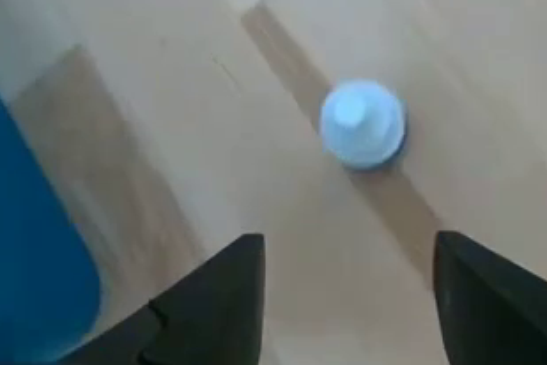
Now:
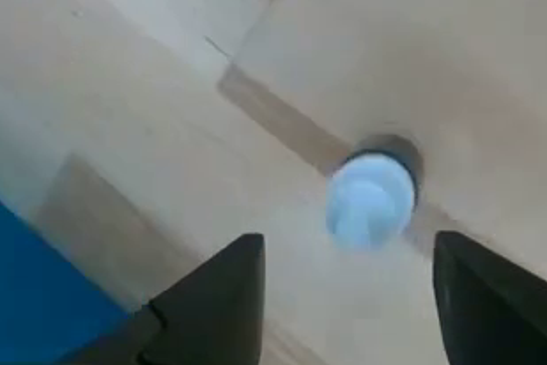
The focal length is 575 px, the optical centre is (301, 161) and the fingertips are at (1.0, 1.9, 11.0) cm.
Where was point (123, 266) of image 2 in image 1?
[82, 171]
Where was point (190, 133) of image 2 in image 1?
[199, 55]
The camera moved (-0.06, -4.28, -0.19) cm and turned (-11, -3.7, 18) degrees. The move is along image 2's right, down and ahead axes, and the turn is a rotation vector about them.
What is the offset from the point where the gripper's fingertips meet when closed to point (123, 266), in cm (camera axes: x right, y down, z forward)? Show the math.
Same point in image 1: (82, 171)
Lens distortion: small
With the camera's turn undone = (82, 171) rotated by (11, 3.7, -18) degrees = (119, 123)
Parallax in y = 123 − 266 = -143 px
Pixels from centre = 123 − 161 = -38 px
Depth = (focal length × move down − pixels from centre × move ahead) / parallax = (575 × (-4.28) − (-38) × (-0.19)) / (-143) = (-2461 − 7.22) / (-143) = -2468.22 / (-143) = 17.3 cm
Right of the camera = (x − centre x) × depth / focal length = (123 − 301) × 17.3 / 575 = -5.4 cm
Down from the camera = (y − centre y) × depth / focal length = (266 − 161) × 17.3 / 575 = 3.2 cm
From the fingertips = (right, down, depth) − fingertips = (-5.4, 3.2, 17.3) − (1.0, 1.9, 11.0) = (-6.4, 1.3, 6.3) cm
If I closed now, would that point be between the fingertips? no
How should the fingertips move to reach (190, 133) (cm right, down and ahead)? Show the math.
Same point in image 1: (199, 55)
Lens distortion: small
With the camera's turn undone = (199, 55) rotated by (11, 3.7, -18) degrees = (186, -28)
Parallax in y = -28 − 133 = -161 px
Pixels from centre = -28 − 161 = -189 px
Depth = (focal length × move down − pixels from centre × move ahead) / parallax = (575 × (-4.28) − (-189) × (-0.19)) / (-161) = (-2461 − 35.91) / (-161) = -2496.91 / (-161) = 15.5 cm
Right of the camera = (x − centre x) × depth / focal length = (190 − 301) × 15.5 / 575 = -3.0 cm
Down from the camera = (y − centre y) × depth / focal length = (133 − 161) × 15.5 / 575 = -0.8 cm
From the fingertips = (right, down, depth) − fingertips = (-3.0, -0.8, 15.5) − (1.0, 1.9, 11.0) = (-4.0, -2.7, 4.5) cm
If I closed now, would that point be between the fingertips? no
